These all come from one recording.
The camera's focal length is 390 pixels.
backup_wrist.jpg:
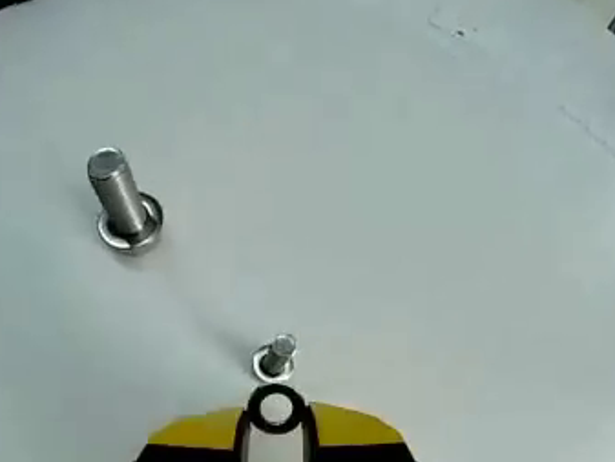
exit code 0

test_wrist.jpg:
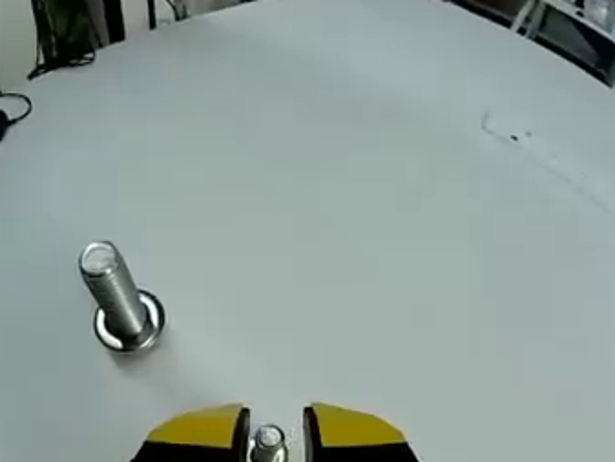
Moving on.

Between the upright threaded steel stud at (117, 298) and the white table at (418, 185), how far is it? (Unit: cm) A string stretched from the white table at (418, 185) to the upright threaded steel stud at (117, 298) would measure 23.2 cm.
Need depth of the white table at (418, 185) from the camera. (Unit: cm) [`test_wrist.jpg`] The white table at (418, 185) has a depth from the camera of 29.4 cm.
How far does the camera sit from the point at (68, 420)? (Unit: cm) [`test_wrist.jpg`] Relative to the camera, the point at (68, 420) sits at a depth of 14.7 cm.
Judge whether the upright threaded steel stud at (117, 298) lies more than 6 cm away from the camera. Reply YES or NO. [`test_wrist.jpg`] YES
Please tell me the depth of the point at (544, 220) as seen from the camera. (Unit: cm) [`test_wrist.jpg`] The point at (544, 220) has a depth from the camera of 28.8 cm.
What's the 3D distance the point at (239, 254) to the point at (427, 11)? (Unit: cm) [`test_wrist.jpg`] The estimated distance from the point at (427, 11) to the point at (239, 254) is 73.7 cm.
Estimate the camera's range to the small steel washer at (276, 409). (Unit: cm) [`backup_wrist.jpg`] Looking through the camera, the small steel washer at (276, 409) is about 17.7 cm away.
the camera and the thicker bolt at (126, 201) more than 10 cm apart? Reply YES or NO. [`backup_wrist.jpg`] YES
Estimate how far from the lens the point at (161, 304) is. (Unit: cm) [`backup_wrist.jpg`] The camera sees the point at (161, 304) at a depth of 19.2 cm.
